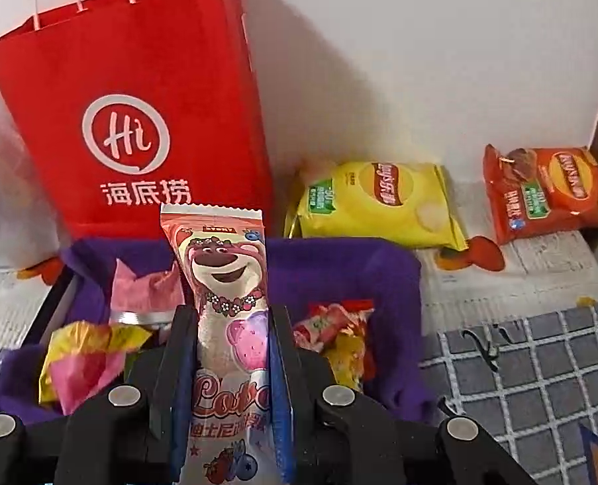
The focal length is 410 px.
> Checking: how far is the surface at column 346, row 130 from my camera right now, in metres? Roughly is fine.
It's roughly 0.45 metres from the lens.
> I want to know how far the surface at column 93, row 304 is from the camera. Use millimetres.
The depth is 371 millimetres.
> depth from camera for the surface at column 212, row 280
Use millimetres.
The surface at column 212, row 280 sits about 118 millimetres away.
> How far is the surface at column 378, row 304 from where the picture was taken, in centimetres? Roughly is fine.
35 centimetres from the camera.
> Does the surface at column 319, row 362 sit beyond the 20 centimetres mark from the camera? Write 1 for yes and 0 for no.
0
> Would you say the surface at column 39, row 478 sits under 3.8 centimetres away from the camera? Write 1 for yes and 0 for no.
0
